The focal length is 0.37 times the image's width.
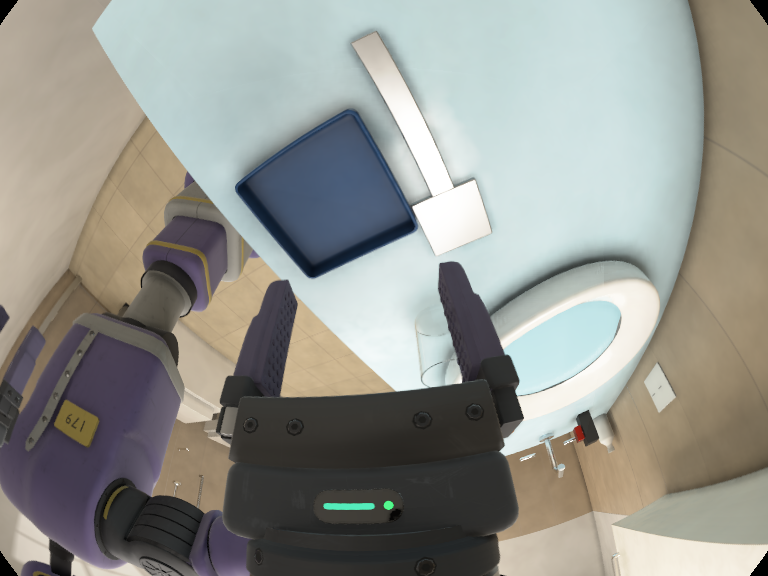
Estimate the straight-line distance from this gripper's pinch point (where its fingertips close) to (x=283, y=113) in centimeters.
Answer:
18.2

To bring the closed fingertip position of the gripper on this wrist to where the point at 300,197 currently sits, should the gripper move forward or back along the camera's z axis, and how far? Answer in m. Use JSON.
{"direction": "forward", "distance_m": 0.122}

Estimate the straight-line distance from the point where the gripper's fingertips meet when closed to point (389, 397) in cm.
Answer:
7.0

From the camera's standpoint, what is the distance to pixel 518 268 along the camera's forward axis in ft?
1.080

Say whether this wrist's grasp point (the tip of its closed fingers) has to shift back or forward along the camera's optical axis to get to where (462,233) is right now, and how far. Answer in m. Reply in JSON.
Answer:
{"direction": "forward", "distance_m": 0.156}

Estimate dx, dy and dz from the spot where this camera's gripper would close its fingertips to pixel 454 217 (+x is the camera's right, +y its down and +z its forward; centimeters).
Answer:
(8.1, -7.0, 14.3)

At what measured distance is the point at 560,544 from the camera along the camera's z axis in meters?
1.186

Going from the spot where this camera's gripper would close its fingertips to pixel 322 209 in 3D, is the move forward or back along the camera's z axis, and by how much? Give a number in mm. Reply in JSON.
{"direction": "forward", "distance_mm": 133}

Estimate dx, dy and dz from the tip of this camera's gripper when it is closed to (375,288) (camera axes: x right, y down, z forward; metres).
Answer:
(-0.001, 0.002, 0.209)

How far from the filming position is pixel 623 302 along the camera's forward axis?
0.356 metres

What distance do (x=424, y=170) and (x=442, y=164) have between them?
17 millimetres

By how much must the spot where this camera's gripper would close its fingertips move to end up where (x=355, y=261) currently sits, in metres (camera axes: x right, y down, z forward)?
(-0.023, -0.028, 0.181)

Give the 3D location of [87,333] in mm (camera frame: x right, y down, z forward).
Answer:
(-410, 63, 227)

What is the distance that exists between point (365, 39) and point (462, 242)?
8.70 inches

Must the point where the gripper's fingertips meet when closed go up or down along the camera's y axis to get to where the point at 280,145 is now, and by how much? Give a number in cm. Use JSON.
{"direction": "up", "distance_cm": 12.7}

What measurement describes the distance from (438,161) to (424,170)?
0.015m

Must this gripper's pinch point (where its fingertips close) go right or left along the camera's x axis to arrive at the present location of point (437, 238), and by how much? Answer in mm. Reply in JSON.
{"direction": "right", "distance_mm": 65}

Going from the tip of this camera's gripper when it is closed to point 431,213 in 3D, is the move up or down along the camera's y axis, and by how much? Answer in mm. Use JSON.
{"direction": "up", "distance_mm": 72}

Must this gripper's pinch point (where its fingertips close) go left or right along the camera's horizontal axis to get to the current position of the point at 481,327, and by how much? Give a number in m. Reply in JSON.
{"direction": "right", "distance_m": 0.043}

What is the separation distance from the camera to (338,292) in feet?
1.117
